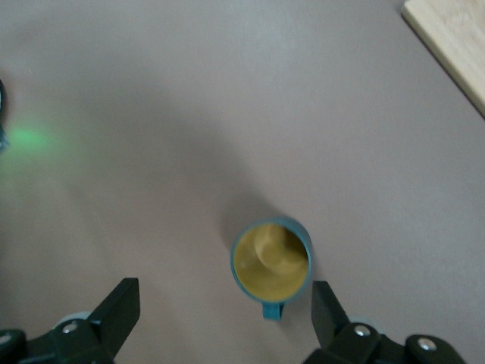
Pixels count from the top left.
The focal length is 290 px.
Identify whether the cup is left or right of the gripper in the image.
With the gripper as reference, the cup sits to the right.
How far do I need to slide sideways to line up with the wooden cutting board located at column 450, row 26?
The left/right displacement of the wooden cutting board relative to the tool tip is 9 inches right.
Tool tip moves 5 inches along its heading. Still short of the cup afterwards? Return a boolean.
True
Check the wrist cam and decide if the hand goes up or down to aim at the wooden cutting board.
Aiming the end effector at the wooden cutting board requires, in the camera image, a move up.
If the hand keeps moving straight where it points, how far until the fingertips are level with the wooden cutting board?
The remaining forward travel before the fingers are even with the wooden cutting board is 7 inches.
